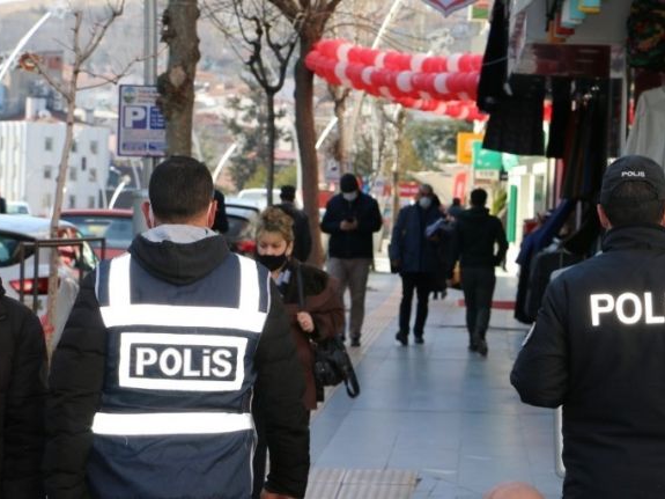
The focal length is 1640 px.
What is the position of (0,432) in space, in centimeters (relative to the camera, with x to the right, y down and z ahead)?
(-95, 52, 469)

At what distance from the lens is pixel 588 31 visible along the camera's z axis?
12809 millimetres

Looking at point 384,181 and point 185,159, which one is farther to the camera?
point 384,181

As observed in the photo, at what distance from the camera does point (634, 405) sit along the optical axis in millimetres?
4331

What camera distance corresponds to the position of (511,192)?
50.6 metres

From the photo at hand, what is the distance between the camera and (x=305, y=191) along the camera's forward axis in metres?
25.2

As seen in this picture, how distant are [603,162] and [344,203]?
340 cm

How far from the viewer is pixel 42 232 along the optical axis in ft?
48.7

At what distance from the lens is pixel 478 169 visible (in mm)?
44212

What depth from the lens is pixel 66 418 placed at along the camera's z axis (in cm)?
415

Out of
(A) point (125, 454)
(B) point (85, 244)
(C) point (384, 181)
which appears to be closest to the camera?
(A) point (125, 454)

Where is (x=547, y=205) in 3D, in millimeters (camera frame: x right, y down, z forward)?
(3546, -724, 26978)

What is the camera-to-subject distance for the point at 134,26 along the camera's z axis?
4451 centimetres

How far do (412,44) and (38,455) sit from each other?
3935 centimetres

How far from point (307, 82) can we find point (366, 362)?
29.3 ft

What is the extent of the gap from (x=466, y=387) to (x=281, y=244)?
22.6ft

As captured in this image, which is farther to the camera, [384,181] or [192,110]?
[384,181]

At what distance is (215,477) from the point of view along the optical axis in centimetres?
415

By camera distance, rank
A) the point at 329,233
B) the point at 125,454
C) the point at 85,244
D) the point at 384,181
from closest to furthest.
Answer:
the point at 125,454 → the point at 85,244 → the point at 329,233 → the point at 384,181

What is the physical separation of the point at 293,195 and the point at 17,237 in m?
3.72

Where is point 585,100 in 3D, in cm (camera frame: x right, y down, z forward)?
(246, -145, 1588)

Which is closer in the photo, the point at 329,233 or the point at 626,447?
the point at 626,447

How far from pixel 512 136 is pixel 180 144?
5.00 metres
